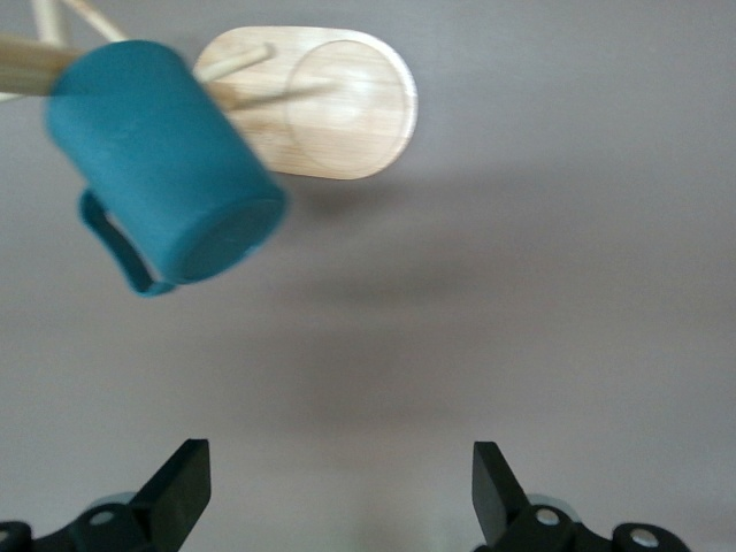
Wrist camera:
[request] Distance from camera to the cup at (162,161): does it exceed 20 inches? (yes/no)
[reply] no
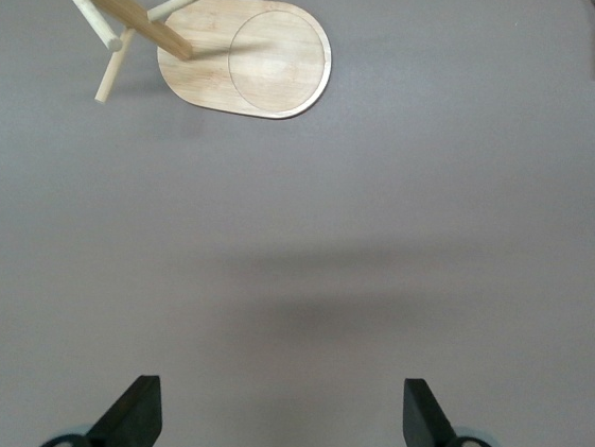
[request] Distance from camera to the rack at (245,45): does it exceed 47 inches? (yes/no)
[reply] no
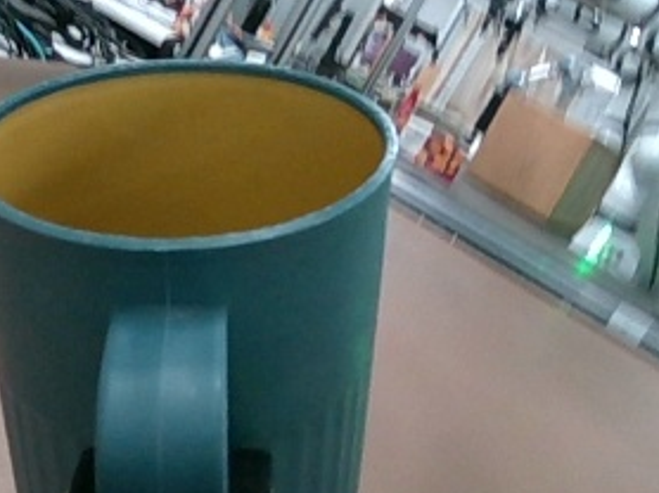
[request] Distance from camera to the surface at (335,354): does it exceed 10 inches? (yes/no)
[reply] no
